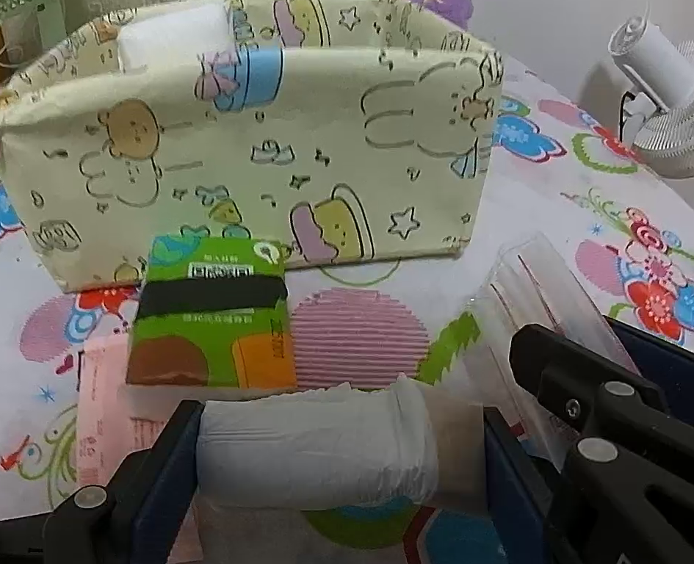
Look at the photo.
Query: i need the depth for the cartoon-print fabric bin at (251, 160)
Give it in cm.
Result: 15.3 cm
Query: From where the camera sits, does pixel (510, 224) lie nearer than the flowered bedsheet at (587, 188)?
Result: yes
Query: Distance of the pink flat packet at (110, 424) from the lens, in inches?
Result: 5.1 in
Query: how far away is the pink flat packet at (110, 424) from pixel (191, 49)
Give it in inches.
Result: 7.7 in
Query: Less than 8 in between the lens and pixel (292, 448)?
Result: yes
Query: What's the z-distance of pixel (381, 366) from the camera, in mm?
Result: 165 mm
